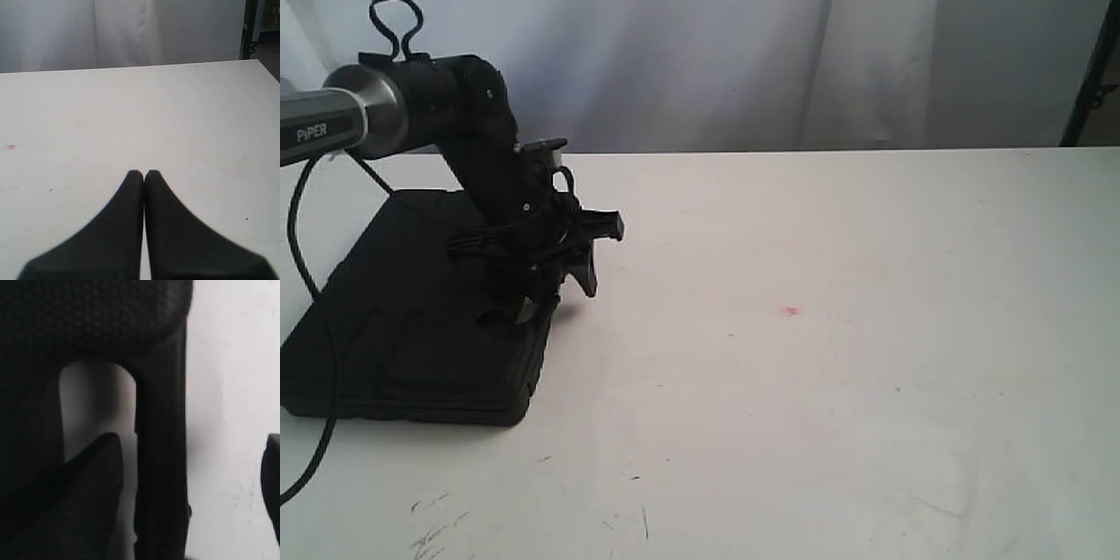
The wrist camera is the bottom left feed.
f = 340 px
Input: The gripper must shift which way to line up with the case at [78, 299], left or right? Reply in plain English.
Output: For alignment with the case at [78, 299], the direction of travel is left.
